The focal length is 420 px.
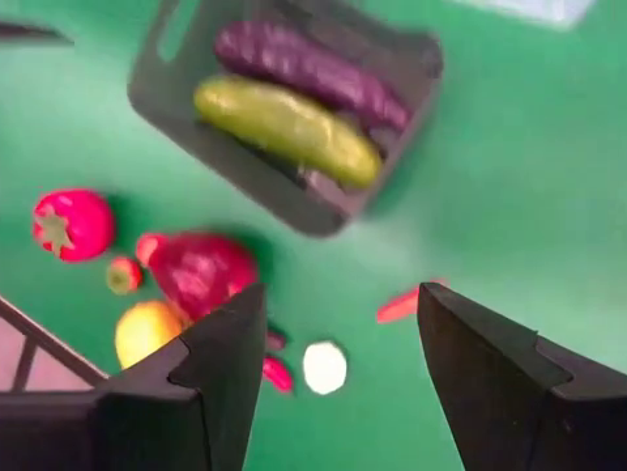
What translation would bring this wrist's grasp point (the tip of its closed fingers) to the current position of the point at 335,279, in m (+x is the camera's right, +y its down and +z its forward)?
(0.007, 0.017, 0.241)

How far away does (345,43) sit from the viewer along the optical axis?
1.073 feet

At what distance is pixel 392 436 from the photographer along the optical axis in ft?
1.13

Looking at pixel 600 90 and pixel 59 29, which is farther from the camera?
pixel 59 29

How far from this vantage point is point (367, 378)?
0.35 metres

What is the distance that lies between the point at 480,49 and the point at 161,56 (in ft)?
0.76

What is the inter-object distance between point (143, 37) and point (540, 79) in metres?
0.35

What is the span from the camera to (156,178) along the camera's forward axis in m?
0.41

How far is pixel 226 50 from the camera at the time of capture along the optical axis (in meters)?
0.32

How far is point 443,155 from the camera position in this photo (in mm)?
313

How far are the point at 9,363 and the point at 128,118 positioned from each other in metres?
0.35

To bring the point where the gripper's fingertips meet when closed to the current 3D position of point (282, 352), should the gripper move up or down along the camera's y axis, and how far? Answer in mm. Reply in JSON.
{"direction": "down", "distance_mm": 83}

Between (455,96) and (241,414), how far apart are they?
0.29 meters

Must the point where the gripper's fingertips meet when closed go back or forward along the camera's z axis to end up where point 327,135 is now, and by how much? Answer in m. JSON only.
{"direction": "forward", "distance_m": 0.188}

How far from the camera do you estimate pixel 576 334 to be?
0.29 metres

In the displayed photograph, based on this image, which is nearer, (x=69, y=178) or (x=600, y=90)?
(x=600, y=90)

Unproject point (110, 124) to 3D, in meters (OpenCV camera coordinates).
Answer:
(-0.204, -0.111, 0.427)

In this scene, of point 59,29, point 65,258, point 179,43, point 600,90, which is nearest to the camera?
point 600,90

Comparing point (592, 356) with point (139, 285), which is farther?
point (139, 285)

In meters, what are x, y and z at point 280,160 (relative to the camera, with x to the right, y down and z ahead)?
(-0.027, -0.061, 0.350)

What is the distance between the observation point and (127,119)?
0.42 metres

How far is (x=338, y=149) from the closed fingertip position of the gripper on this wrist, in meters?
0.20

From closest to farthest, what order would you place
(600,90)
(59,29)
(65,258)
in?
(600,90) → (65,258) → (59,29)

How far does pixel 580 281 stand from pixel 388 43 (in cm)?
20.9

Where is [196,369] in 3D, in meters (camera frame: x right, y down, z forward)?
(-0.017, 0.020, 0.064)

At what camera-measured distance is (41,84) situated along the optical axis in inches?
18.18

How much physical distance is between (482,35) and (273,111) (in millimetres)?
156
